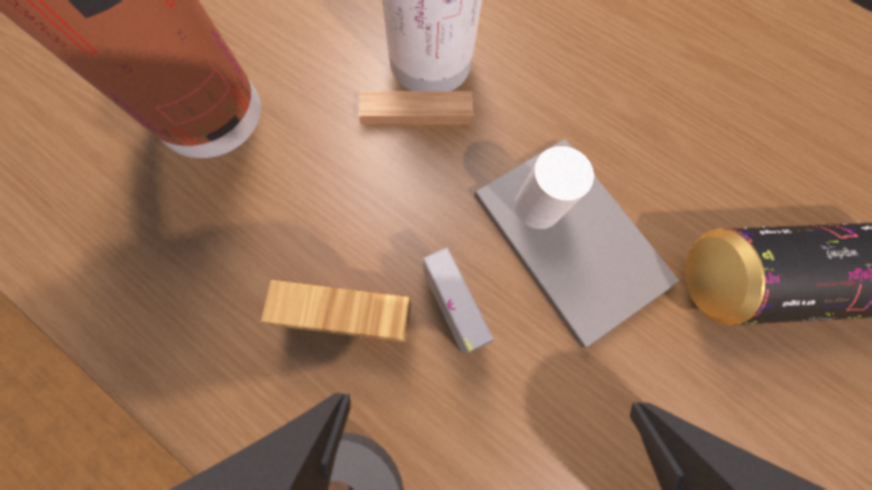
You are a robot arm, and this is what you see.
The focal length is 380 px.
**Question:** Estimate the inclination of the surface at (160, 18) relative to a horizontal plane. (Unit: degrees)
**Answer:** 90°

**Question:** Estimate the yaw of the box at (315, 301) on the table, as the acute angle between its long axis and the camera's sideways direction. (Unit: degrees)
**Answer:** 7°

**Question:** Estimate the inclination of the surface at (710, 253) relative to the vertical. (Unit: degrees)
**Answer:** 0°

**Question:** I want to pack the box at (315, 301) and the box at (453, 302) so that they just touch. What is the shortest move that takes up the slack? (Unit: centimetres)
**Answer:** 1.5cm

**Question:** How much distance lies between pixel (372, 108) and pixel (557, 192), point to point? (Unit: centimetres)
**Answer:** 13.7cm

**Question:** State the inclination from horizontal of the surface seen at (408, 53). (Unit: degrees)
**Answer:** 90°

